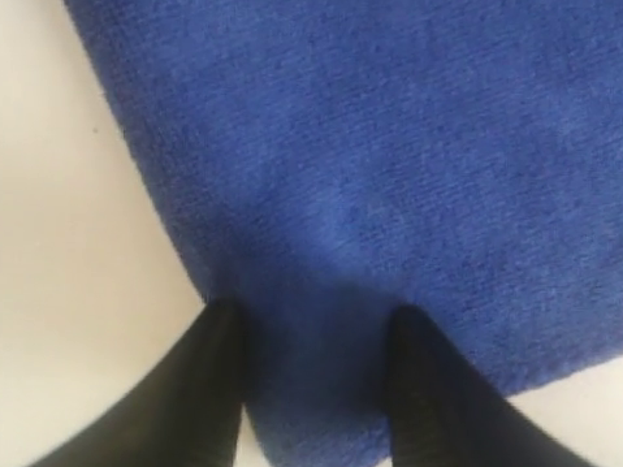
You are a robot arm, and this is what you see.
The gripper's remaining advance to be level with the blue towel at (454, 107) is 1 centimetre.
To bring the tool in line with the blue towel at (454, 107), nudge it right.
